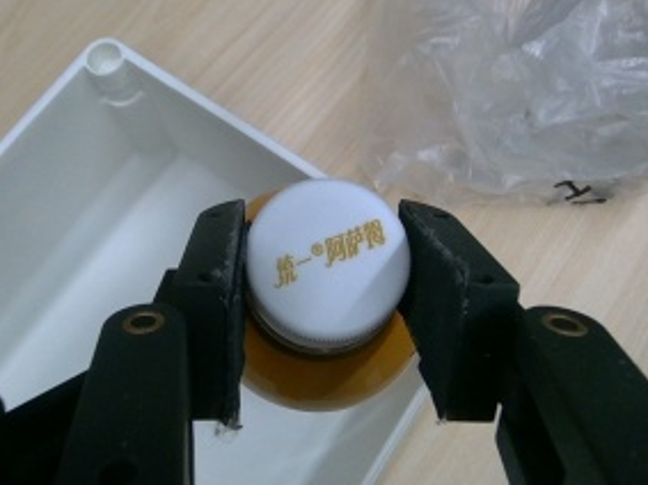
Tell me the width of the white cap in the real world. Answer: 29 millimeters
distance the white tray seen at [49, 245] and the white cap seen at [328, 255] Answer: 226 millimeters
